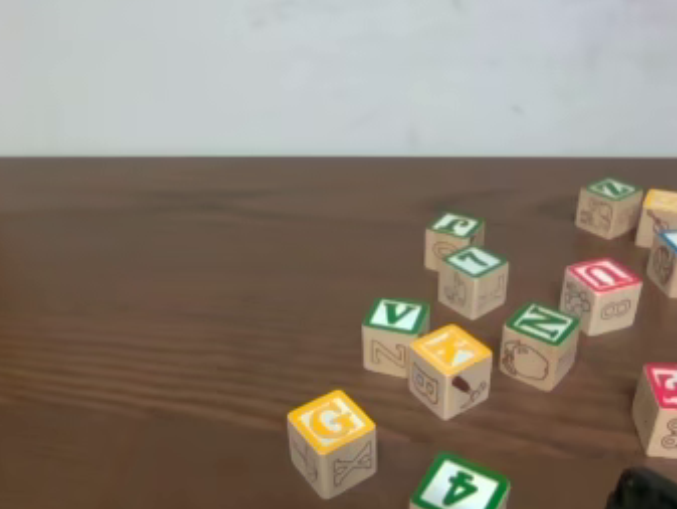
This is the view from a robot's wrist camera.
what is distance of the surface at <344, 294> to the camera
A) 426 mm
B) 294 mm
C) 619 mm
A

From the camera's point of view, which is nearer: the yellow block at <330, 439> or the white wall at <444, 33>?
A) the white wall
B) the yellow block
B

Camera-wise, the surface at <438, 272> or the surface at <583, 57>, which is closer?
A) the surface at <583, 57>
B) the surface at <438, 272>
B

